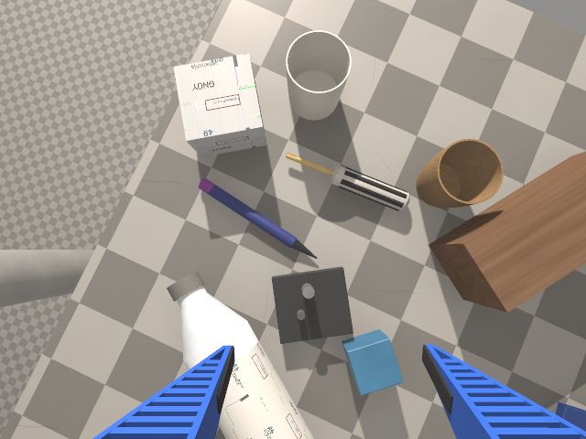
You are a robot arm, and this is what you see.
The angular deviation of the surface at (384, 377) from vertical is 90°.
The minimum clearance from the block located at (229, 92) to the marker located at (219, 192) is 2 centimeters.
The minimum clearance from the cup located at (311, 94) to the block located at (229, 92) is 3 centimeters.
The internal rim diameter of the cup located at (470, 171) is 5 centimeters.
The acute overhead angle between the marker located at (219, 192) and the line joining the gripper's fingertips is 34°.
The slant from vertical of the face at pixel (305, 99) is 1°.
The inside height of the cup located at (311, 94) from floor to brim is 6 centimeters.
